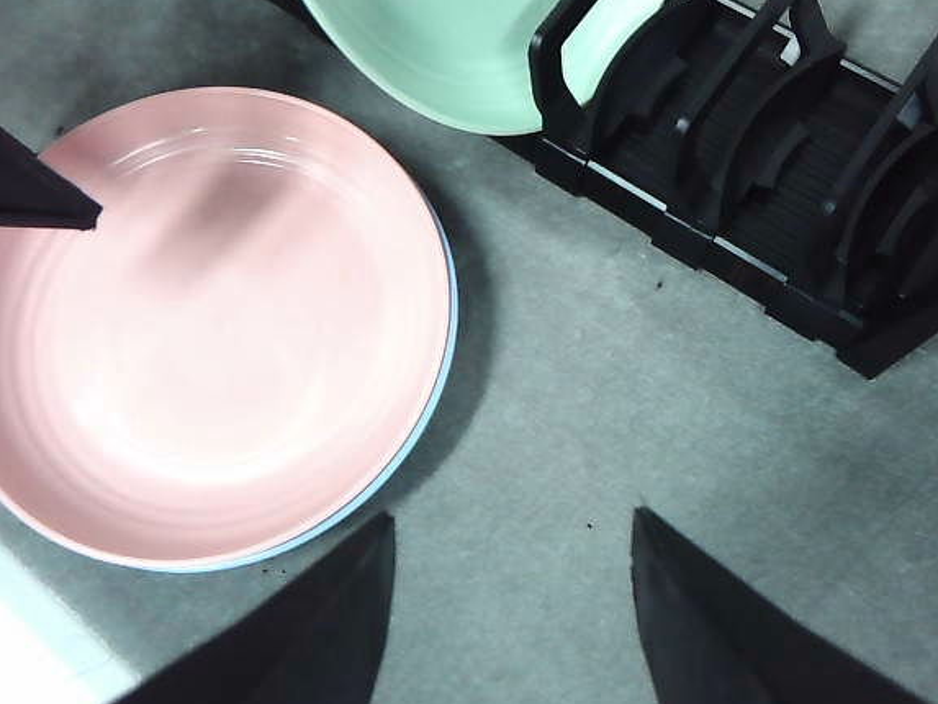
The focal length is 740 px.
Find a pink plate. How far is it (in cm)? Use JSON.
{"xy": [202, 328], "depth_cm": 32.3}
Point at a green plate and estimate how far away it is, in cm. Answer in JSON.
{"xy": [447, 33], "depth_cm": 30.3}
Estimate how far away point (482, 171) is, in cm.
34.4
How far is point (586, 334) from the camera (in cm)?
31.7
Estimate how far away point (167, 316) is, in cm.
32.5
